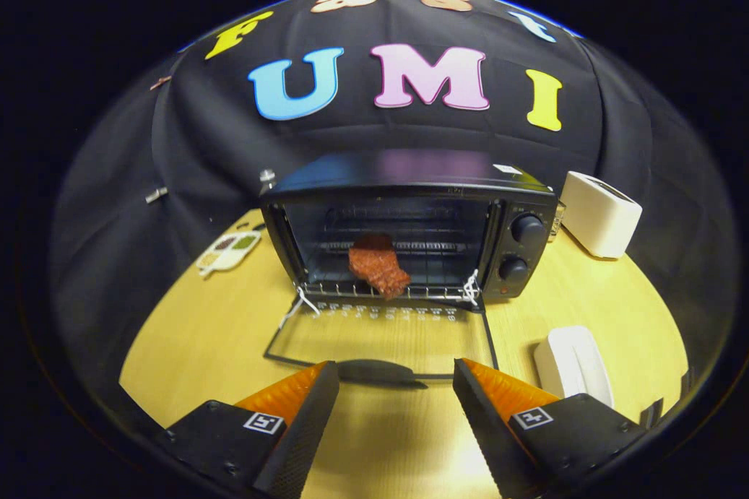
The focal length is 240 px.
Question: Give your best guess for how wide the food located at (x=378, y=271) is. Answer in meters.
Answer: approx. 0.052 meters

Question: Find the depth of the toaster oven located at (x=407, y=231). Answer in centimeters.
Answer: approx. 39.6 centimeters

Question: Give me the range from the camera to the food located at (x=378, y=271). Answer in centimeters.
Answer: approx. 26.7 centimeters

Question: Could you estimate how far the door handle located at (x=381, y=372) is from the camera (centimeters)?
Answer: approx. 24.2 centimeters

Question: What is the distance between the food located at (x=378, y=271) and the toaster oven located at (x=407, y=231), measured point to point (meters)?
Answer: approx. 0.155 meters

